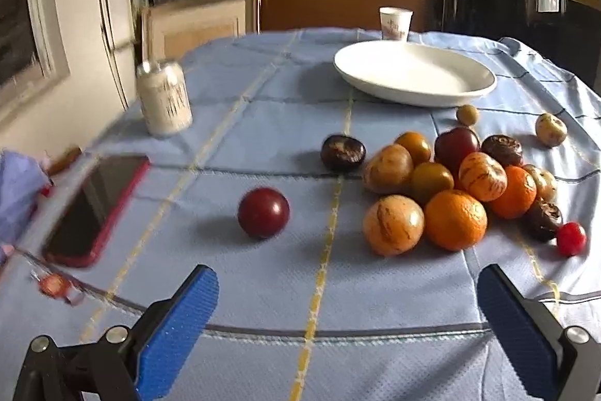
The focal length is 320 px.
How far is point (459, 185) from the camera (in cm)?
24.8
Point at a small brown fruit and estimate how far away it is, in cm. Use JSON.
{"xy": [468, 114], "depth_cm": 37.1}
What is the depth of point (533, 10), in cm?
119.4
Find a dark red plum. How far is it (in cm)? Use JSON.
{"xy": [264, 212], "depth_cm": 22.3}
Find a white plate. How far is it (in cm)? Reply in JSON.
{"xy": [416, 74], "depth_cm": 51.2}
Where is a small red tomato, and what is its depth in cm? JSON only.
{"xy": [571, 239], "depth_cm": 20.3}
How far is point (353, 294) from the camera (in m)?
0.19
